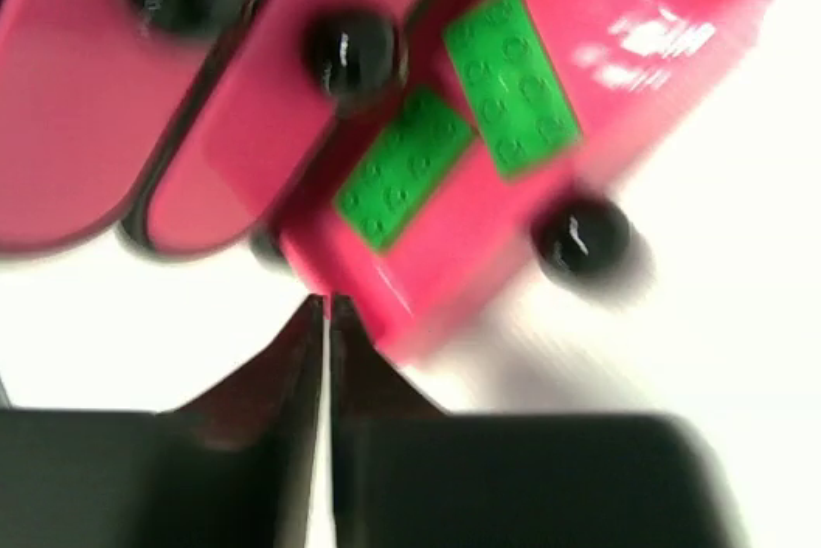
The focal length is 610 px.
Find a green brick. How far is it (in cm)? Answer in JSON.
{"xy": [514, 92], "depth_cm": 21.6}
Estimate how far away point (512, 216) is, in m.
0.18
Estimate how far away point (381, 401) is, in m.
0.08
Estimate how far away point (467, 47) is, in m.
0.23
